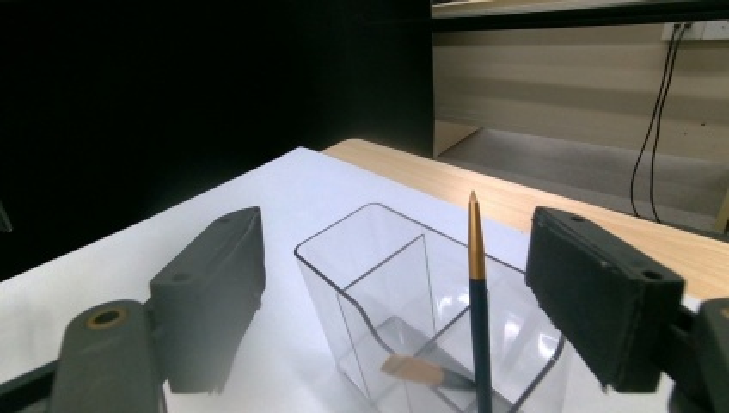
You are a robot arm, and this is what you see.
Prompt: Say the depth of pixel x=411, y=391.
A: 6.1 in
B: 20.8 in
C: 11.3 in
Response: A

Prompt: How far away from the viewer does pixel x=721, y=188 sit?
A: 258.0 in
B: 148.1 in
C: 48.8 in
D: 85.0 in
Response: C

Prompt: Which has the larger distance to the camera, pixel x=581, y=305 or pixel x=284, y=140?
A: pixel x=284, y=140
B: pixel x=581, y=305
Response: A

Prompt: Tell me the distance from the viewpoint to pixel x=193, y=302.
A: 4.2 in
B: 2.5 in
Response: B

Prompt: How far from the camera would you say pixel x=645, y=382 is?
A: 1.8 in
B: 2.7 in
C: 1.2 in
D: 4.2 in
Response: B

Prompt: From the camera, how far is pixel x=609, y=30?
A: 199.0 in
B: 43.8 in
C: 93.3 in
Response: B

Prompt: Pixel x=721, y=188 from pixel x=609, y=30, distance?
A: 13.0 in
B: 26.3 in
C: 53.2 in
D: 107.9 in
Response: B

